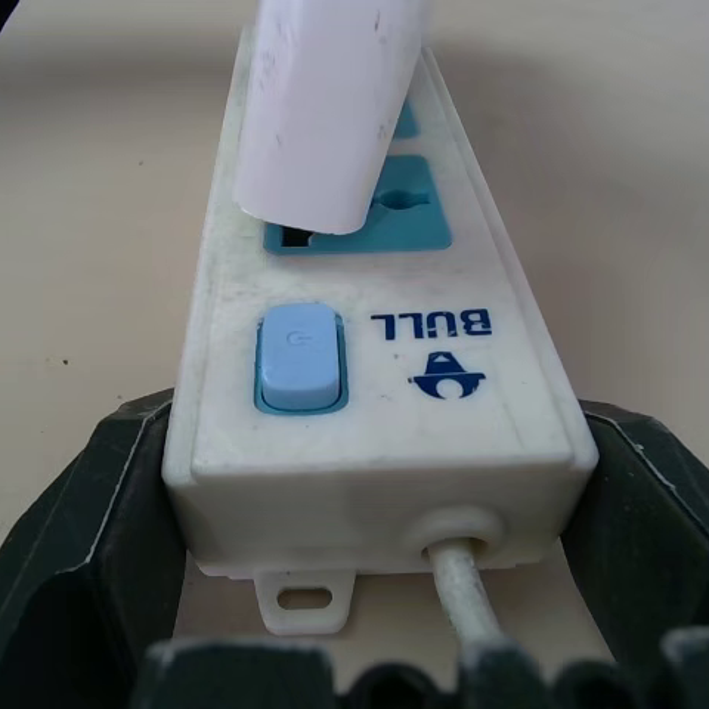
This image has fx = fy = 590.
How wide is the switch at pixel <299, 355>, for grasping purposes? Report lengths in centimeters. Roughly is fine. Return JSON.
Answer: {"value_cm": 1}
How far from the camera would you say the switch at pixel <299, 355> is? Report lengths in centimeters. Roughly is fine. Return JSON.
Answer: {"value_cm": 8}
